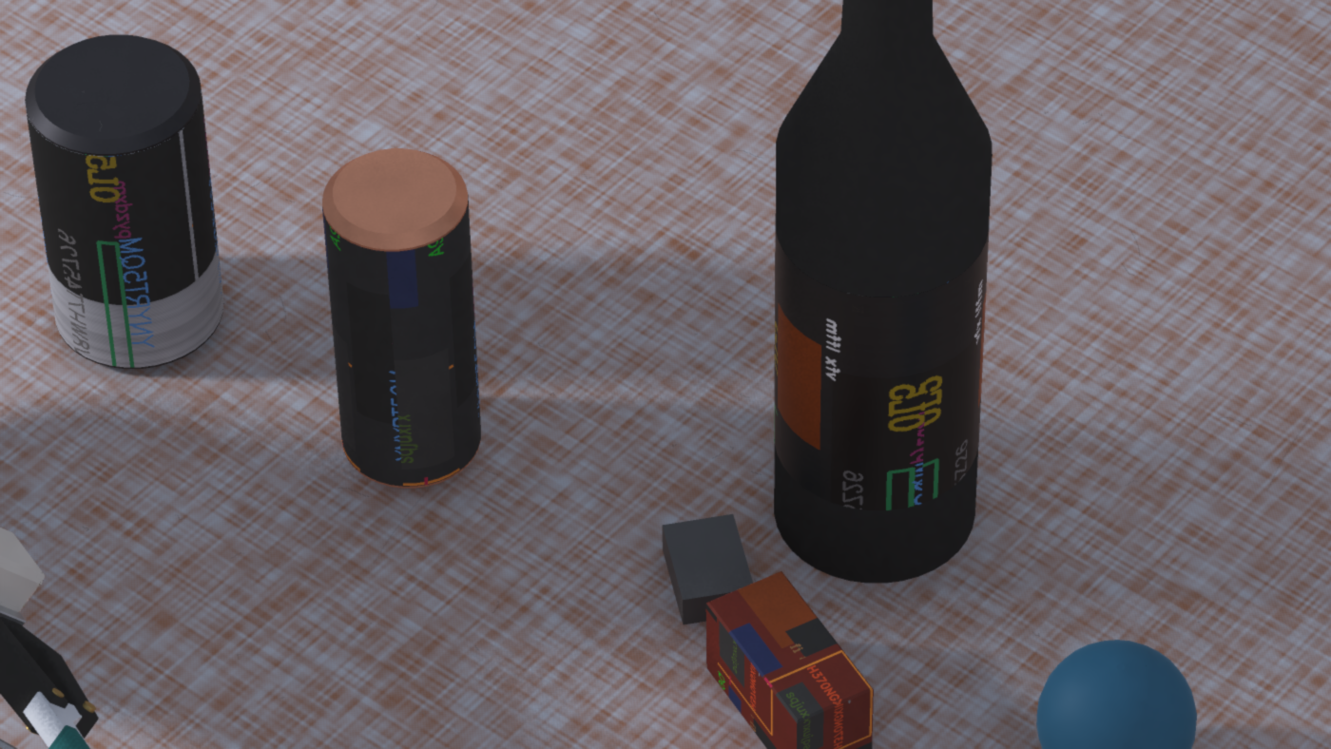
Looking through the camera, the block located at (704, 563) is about 1.86 metres away.
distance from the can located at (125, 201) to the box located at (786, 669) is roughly 0.31 metres
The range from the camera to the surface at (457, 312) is 1.85 metres.
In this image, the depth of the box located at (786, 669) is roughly 1.80 metres.
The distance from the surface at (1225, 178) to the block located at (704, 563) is 0.30 metres.
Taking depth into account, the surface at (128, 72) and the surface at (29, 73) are 0.19 metres apart.
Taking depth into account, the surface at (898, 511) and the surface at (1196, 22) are 0.34 metres apart.
